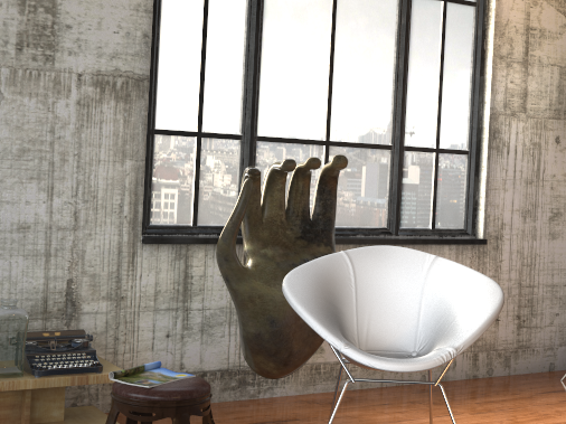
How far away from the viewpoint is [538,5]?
6.97m

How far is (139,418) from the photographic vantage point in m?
4.12

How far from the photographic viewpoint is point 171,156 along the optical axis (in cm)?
578

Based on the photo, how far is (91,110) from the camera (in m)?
5.42

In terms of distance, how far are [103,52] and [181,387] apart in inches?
82.7

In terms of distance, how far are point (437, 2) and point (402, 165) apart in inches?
45.0

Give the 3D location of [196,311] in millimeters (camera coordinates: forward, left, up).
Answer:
(5805, 499, -575)

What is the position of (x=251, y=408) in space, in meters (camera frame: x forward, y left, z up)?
(5.80, 0.18, -1.14)

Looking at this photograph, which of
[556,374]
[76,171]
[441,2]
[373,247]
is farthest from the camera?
[556,374]

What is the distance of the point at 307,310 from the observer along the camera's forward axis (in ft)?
15.0

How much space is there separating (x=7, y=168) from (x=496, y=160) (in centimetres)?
335

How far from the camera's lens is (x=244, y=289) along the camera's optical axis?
17.3 ft

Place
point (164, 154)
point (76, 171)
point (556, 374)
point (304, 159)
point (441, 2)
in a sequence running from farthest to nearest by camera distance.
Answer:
point (556, 374) → point (441, 2) → point (304, 159) → point (164, 154) → point (76, 171)

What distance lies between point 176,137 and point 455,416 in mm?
2306

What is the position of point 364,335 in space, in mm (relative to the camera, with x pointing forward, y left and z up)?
(4954, -406, -612)

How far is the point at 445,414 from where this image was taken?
230 inches

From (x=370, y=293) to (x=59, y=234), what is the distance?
1704mm

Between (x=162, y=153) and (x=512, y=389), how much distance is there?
2.82 m

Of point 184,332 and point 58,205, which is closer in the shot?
point 58,205

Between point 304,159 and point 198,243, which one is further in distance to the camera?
point 304,159

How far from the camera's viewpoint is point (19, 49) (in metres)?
5.21

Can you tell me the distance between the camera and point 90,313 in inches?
216

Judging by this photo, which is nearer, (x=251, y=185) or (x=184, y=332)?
(x=251, y=185)
